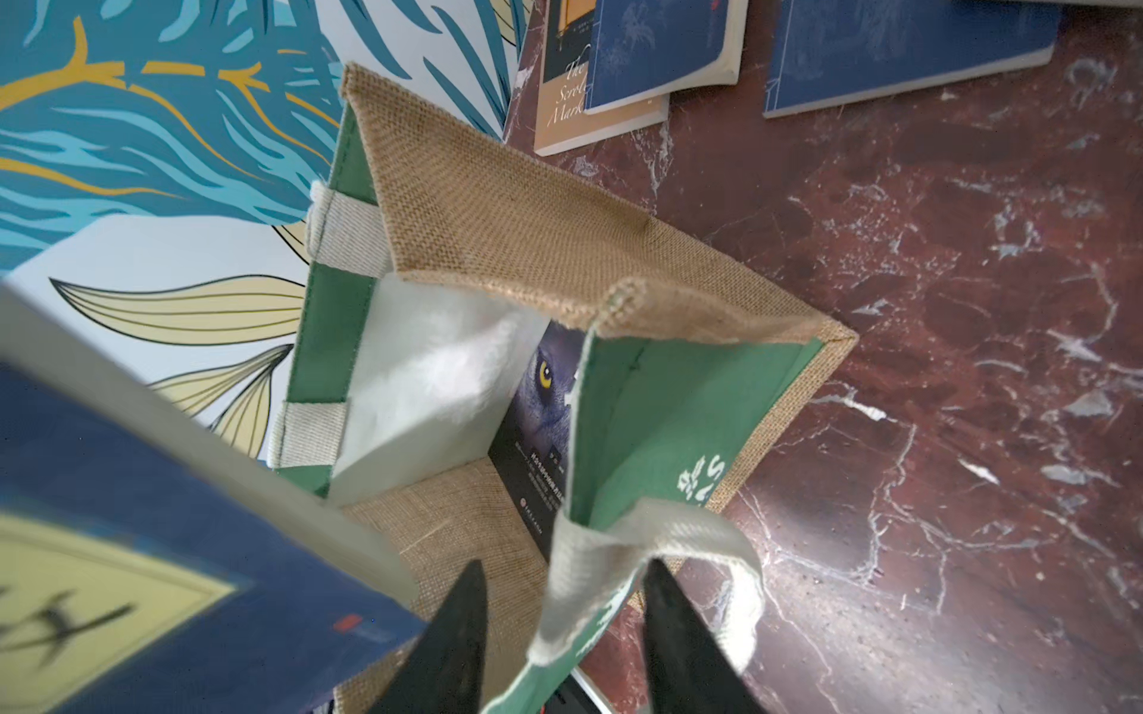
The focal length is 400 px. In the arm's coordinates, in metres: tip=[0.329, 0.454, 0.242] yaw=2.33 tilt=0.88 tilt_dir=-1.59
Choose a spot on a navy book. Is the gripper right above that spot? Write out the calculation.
Navy book: at (664, 46)
Going straight down, the gripper lands at: (563, 580)
Offset right in the image ~ -0.061 m, after correcting for the viewing angle (in raw pixels, the point is right of the landing spot)
Offset up in the image ~ 0.291 m
Image right, in the arm's axes = (cos(yaw), sin(yaw)) = (cos(2.33), sin(2.33)) = (-0.688, 0.725)
Image up, in the arm's axes = (-sin(yaw), cos(yaw)) = (-0.725, -0.688)
Move = offset right * image right + offset up * image up = -0.061 * (-0.688, 0.725) + 0.291 * (-0.725, -0.688) = (-0.169, -0.244) m
New position = tip + move = (0.329, 0.454) + (-0.169, -0.244) = (0.160, 0.210) m
Length of the move = sqrt((-0.169)**2 + (-0.244)**2) = 0.297 m
Lined up (within 0.02 m)? 0.297 >= 0.02, so no
